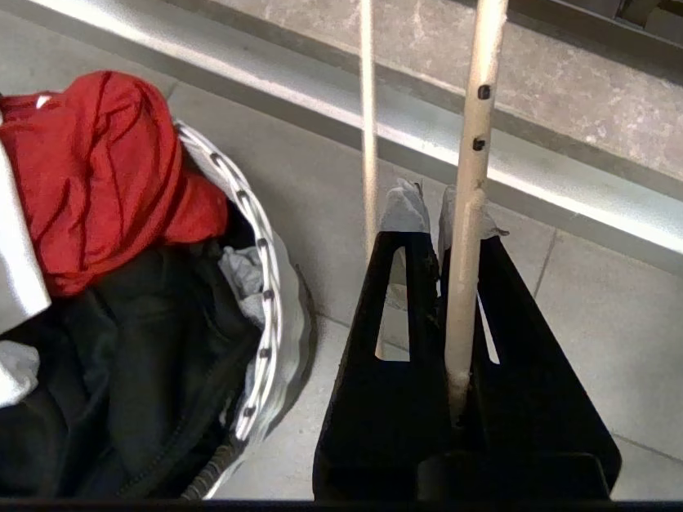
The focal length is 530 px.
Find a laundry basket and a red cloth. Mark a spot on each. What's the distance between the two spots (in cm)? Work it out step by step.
Laundry basket: at (282, 358), depth ~ 37.8 cm
Red cloth: at (111, 194), depth ~ 37.0 cm
Difference in the image plane ~ 16.6 cm
Depth difference = 37.8 - 37.0 = 0.8 cm
Distance = sqrt(difference in the image plane**2 + depth difference**2) = sqrt(16.6**2 + 0.8**2) = 16.6 cm
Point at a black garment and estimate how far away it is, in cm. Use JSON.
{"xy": [114, 431], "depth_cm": 35.6}
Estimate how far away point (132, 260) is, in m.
0.40
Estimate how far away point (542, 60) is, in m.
0.50
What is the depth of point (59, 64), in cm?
79.9
